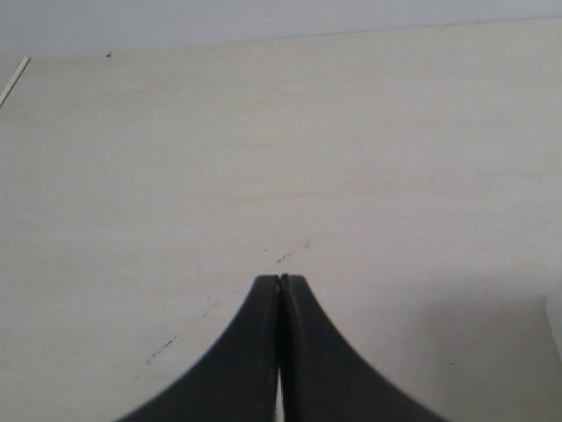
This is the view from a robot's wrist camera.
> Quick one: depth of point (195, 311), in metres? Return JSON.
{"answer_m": 0.349}
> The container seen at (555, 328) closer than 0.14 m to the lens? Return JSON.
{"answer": false}
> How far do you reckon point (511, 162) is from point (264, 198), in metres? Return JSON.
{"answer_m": 0.244}
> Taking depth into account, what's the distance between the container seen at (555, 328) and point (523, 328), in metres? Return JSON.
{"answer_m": 0.022}
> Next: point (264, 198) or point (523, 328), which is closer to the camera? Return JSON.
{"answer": "point (523, 328)"}
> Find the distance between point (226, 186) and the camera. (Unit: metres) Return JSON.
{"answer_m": 0.433}
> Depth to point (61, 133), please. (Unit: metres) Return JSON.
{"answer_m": 0.504}
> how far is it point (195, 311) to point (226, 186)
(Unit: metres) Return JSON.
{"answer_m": 0.132}
